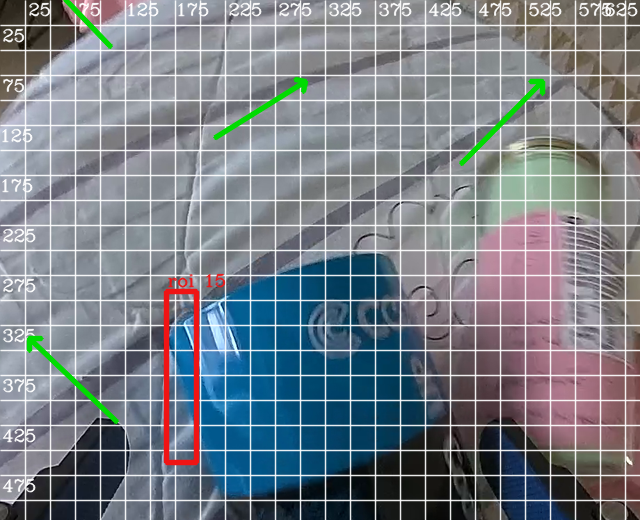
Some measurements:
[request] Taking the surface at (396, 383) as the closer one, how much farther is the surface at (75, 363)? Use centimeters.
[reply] 2.9 centimeters
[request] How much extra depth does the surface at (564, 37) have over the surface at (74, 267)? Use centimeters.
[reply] 86.5 centimeters
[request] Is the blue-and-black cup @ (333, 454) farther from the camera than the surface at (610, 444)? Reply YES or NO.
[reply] NO
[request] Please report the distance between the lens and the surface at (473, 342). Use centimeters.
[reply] 14.0 centimeters
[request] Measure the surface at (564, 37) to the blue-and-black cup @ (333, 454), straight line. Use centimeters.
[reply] 136.1 centimeters
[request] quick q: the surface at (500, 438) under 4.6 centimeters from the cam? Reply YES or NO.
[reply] NO
